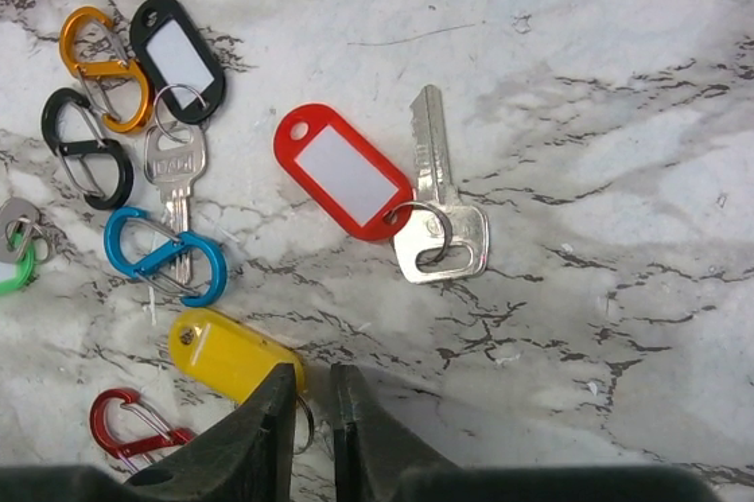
What's the z-distance of the yellow key tag seen at x=232, y=354 from the camera? Answer in mm.
=> About 160 mm.
What's the fingertip-to-target distance if the target is the black tag seen at x=177, y=54? Answer in mm.
=> About 111 mm.
How far back from the lens is the red key tag seen at x=342, y=170? Answer in mm.
=> About 149 mm.
Could you tell me how far to the left or right the red key tag seen at x=342, y=170 is from the fingers? Answer in mm.
=> Right 9 mm.
Does the yellow key tag seen at x=232, y=354 sit on the left-hand side of the gripper in this picture?
=> Yep.
Are the gripper and the silver key seen at x=439, y=213 aligned to within 20 mm?
=> Nope.
If the hand keeps moving straight where it points, how far until the fingertips are level with the silver key seen at x=439, y=213? Answer in mm.
=> About 27 mm.
